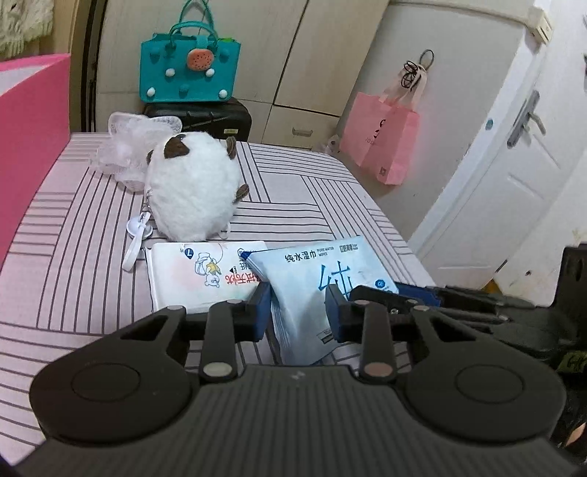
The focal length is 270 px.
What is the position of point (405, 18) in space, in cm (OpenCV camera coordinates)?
(44.0, -83.7, 80.0)

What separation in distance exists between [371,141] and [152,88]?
744mm

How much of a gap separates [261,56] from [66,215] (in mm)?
931

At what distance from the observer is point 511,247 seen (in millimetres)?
1139

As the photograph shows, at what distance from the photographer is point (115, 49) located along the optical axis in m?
0.61

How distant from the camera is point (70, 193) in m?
0.19

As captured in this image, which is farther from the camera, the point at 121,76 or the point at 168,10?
the point at 121,76

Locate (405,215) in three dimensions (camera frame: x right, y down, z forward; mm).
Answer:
(369, -37, 870)

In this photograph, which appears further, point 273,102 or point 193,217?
point 273,102

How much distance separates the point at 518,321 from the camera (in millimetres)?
135

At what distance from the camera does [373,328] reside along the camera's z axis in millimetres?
84

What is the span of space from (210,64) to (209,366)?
2.658 feet

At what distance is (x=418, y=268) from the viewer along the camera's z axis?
280mm

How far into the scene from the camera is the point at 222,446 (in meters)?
0.04

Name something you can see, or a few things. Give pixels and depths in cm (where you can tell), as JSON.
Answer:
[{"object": "teal bag", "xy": [187, 70], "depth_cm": 65.5}, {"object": "white tissue pack", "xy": [198, 272], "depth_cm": 15.1}, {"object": "pink box wall", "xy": [29, 147]}, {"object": "pink paper bag", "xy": [382, 143], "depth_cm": 86.7}, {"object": "white mesh puff", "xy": [128, 147]}, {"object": "black suitcase", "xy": [206, 117], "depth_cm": 74.3}]

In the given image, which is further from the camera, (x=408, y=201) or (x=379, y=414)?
(x=408, y=201)

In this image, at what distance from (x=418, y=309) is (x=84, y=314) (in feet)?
0.60

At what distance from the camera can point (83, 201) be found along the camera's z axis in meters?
0.19
